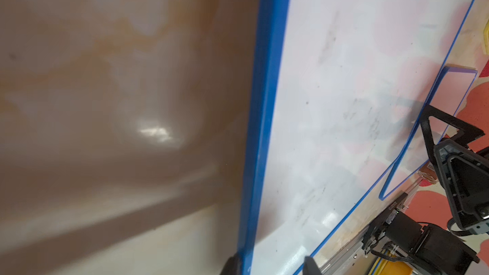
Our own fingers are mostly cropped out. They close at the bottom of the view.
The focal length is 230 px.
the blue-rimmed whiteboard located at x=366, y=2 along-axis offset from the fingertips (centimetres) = 3
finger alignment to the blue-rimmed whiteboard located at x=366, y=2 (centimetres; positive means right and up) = [3, 9]
